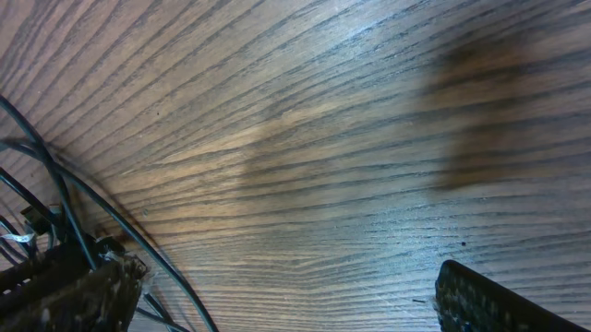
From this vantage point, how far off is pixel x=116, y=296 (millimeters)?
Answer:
around 79 millimetres
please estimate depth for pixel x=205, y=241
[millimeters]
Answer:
around 177 millimetres
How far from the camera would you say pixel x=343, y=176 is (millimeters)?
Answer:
around 127 millimetres
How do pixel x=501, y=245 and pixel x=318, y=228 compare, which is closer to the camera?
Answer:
pixel x=501, y=245
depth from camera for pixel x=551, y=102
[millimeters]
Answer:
around 91 millimetres
